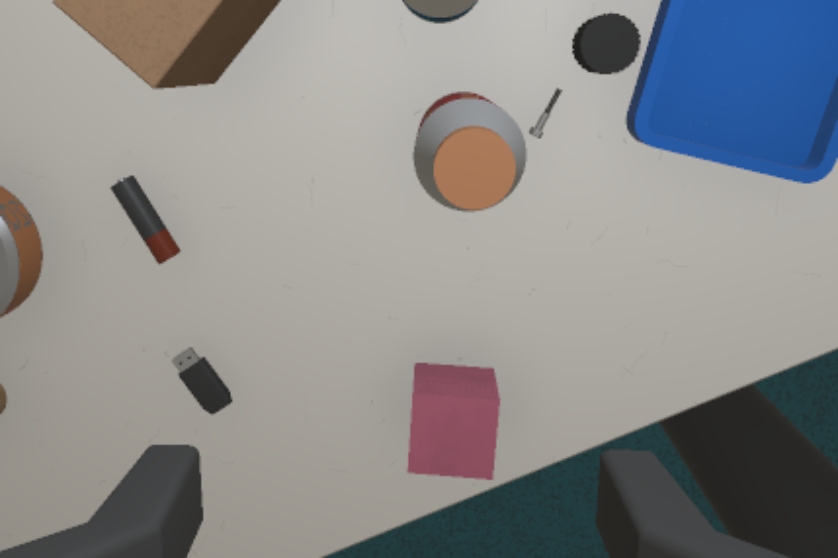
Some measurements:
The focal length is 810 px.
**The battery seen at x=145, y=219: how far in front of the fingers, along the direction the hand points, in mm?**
306 mm

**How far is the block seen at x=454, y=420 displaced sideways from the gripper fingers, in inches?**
right by 1.2 in

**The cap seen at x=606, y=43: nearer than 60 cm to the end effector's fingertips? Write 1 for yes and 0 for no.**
1

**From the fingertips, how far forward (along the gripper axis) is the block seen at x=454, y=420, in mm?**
266 mm

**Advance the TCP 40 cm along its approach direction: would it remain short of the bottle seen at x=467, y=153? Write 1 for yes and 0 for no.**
0

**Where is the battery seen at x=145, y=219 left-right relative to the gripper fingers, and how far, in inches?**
left by 5.5 in

